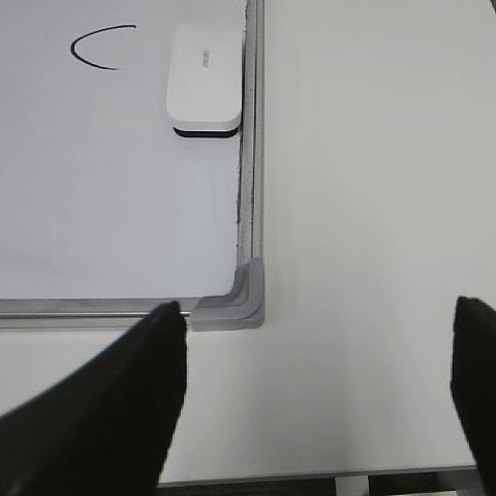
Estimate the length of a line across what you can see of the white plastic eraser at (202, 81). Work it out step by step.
Real size ≈ 6.3 cm
Edges: (168, 81), (242, 81)
Size in pixels = 242 - 168 = 74 px
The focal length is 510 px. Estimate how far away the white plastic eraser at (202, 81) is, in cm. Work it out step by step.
Distance from the camera = focal length * real size / size in pixels = 510 * 6.3 / 74 = 43.4 cm
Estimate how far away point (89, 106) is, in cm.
43.4
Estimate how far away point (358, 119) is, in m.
0.47
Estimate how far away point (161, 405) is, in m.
0.10
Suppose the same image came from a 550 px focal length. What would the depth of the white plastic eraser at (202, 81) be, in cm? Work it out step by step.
Distance from the camera = focal length * real size / size in pixels = 550 * 6.3 / 74 = 46.8 cm
